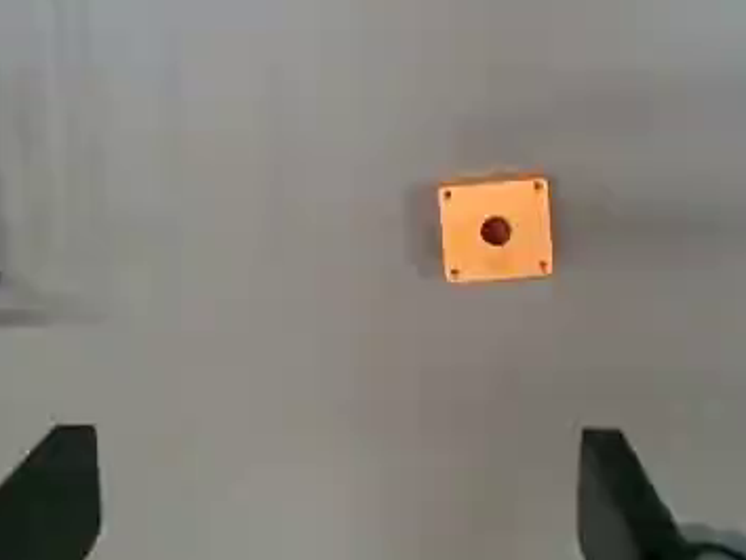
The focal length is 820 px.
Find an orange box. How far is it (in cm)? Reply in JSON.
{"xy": [498, 217], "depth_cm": 58.8}
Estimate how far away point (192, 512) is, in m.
0.661
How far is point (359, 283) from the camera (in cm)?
62.7
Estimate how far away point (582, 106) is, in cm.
60.5
